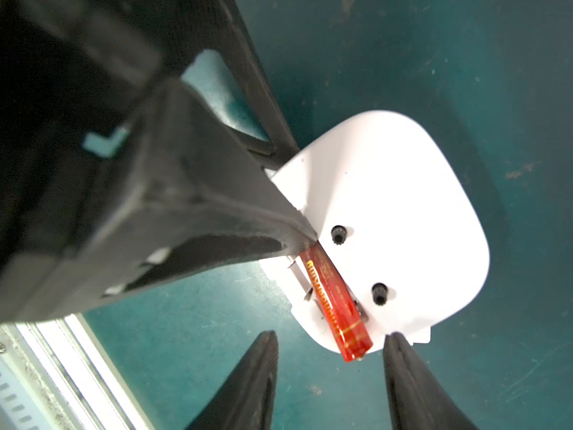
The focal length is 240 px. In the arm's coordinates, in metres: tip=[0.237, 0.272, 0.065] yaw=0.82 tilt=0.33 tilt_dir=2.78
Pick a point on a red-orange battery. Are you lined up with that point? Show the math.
Red-orange battery: pixel (334, 301)
Going straight down, the gripper lands at: (336, 329)
Error right in the picture ≈ -0.001 m
Error up in the picture ≈ 0.010 m
Picture right, in the arm's axes = (cos(yaw), sin(yaw)) = (cos(0.82), sin(0.82)) = (0.682, 0.731)
Picture up, in the arm's axes = (-sin(yaw), cos(yaw)) = (-0.731, 0.682)
Move = error right × picture right + error up × picture up = -0.001 × (0.682, 0.731) + 0.010 × (-0.731, 0.682) = (-0.008, 0.006) m
New position = tip + move = (0.237, 0.272) + (-0.008, 0.006) = (0.229, 0.278) m
Length of the move = √((-0.008)² + 0.006²) = 0.010 m
Lined up (within 0.02 m)? 0.010 < 0.02, so yes
